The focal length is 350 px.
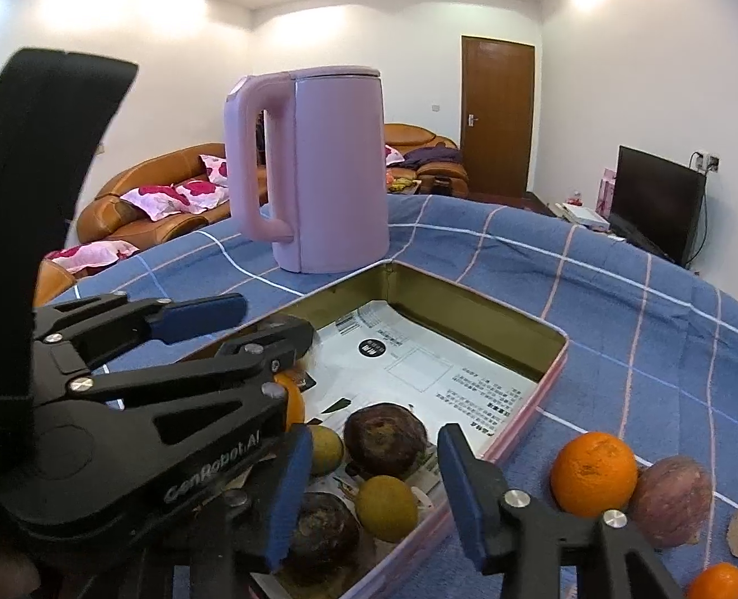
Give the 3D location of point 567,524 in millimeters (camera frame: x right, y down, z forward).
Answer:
(49, 53, 59)

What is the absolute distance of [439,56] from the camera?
126.82 inches

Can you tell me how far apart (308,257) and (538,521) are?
1.045 feet

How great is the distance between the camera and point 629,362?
214mm

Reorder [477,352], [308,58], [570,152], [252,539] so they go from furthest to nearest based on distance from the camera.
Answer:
[308,58] > [570,152] > [477,352] > [252,539]

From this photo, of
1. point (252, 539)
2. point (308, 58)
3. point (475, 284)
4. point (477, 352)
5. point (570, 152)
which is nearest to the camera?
point (252, 539)

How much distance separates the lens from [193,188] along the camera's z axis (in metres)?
2.153

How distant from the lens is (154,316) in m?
0.133

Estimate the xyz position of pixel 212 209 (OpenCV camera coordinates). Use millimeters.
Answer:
(-1061, -638, 2123)

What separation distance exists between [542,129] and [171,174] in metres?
3.773

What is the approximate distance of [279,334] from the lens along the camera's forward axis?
0.135 meters

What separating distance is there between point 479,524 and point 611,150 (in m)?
2.663

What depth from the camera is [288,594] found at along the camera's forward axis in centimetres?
9.6

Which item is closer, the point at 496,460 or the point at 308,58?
the point at 496,460

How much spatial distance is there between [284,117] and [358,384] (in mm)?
241

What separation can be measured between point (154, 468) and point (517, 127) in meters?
4.411

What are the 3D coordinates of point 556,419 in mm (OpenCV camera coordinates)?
(115, 70, 177)

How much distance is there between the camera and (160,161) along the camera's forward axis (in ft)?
7.122

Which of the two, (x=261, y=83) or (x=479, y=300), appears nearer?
(x=479, y=300)

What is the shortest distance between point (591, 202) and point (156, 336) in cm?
285.8

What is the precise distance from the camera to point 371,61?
132.64 inches

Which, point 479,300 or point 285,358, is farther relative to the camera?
point 479,300

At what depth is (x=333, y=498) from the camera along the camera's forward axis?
12.0 centimetres
